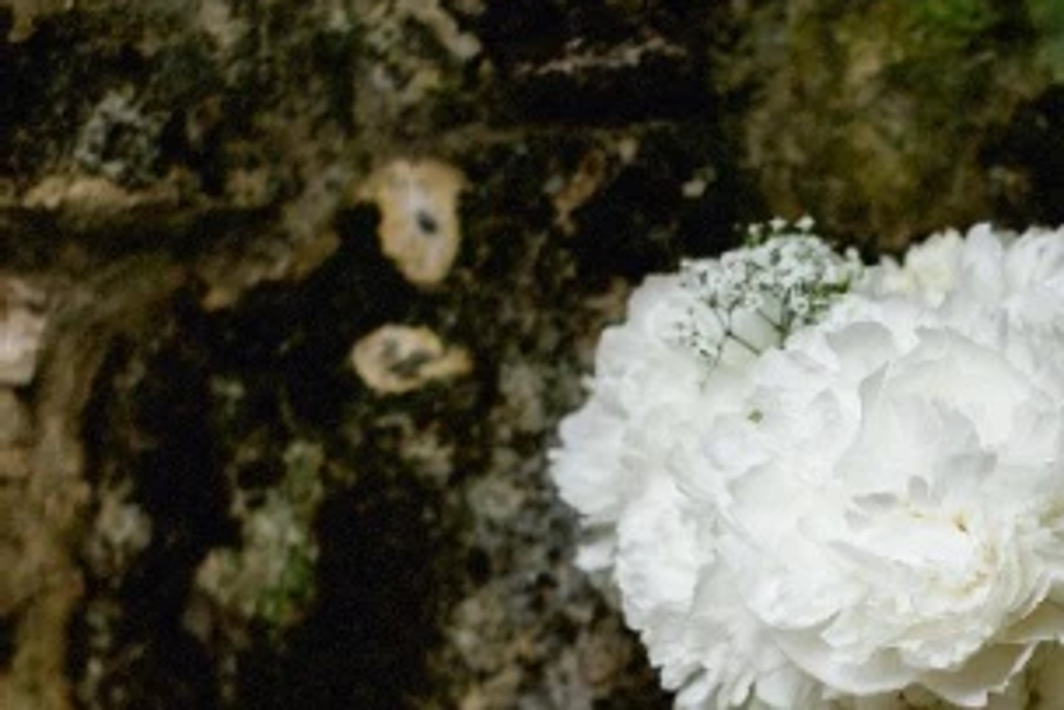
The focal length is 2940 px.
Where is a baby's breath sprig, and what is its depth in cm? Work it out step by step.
Pixel: (761, 288)
Edge pixels: (670, 334), (841, 250)
Size in the image = √((841 − 670)² + (334 − 250)²) = 191 px
Real size ≈ 5.9 cm
Depth = focal length × real size ÷ size in the image = 2940 × 5.9 ÷ 191 = 90.8 cm
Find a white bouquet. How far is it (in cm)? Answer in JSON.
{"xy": [848, 634], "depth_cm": 83.4}
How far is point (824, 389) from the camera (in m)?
0.85
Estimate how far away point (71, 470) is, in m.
1.01
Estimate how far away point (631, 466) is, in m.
0.92
